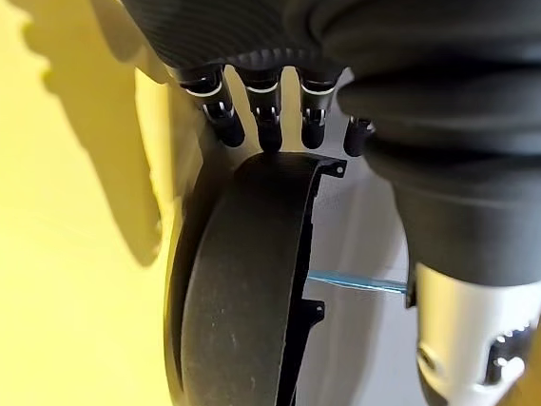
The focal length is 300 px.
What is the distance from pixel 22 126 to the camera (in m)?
0.077

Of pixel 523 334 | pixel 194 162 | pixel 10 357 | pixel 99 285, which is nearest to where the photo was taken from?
pixel 523 334

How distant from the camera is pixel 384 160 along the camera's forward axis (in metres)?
0.062

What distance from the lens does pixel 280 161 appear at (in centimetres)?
16.6

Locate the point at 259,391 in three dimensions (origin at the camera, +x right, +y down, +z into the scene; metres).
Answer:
(-0.005, 0.080, 0.124)

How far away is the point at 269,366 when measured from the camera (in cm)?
12.3

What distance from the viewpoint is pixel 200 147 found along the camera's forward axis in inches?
5.79

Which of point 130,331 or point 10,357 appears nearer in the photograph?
point 10,357

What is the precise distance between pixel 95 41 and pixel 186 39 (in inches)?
1.08

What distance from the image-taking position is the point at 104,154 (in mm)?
99

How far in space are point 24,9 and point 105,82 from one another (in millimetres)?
25

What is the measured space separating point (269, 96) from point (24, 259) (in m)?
0.112

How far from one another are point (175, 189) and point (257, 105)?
5.8 centimetres

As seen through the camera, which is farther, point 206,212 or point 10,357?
point 206,212

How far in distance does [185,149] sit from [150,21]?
63 mm

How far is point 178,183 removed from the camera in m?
0.136

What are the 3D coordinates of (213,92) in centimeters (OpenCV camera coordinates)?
(-2.4, -4.6, 12.7)

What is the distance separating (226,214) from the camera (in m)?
0.144

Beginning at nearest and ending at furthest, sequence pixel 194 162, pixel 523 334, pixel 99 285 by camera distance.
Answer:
pixel 523 334 < pixel 99 285 < pixel 194 162

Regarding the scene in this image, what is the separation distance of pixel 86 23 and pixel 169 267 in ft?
0.319

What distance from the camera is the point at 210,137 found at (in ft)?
0.511

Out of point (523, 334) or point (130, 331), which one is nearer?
point (523, 334)

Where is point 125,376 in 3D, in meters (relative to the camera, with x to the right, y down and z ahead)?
(-0.062, 0.074, 0.129)
